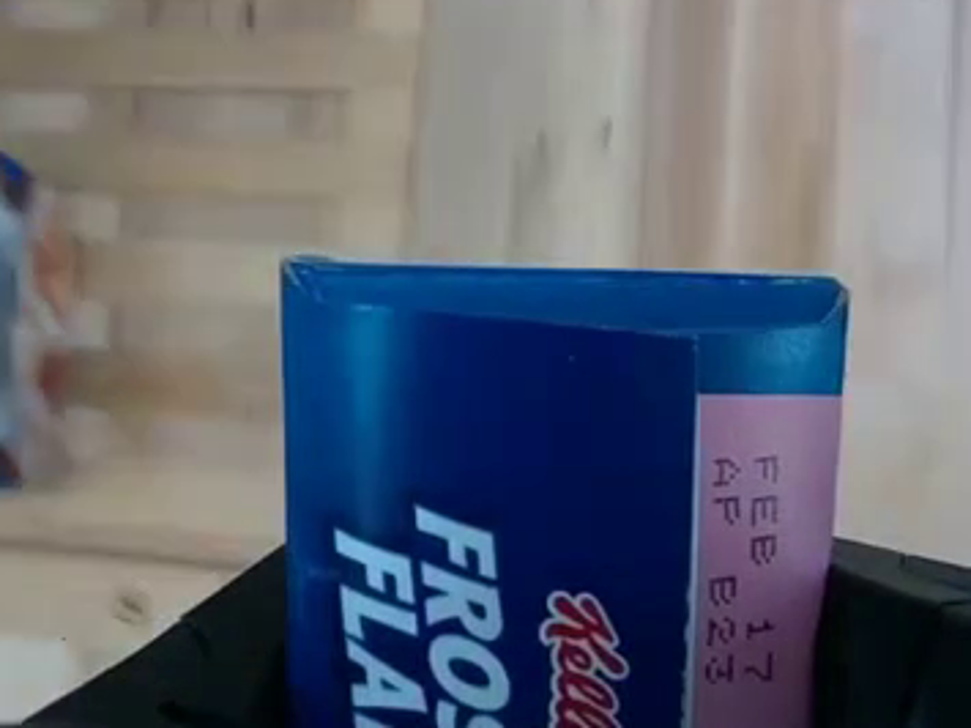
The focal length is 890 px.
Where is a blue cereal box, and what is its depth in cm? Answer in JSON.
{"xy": [564, 428], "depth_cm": 6.4}
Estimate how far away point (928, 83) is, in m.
0.370
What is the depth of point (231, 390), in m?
0.404
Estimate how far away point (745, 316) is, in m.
0.063
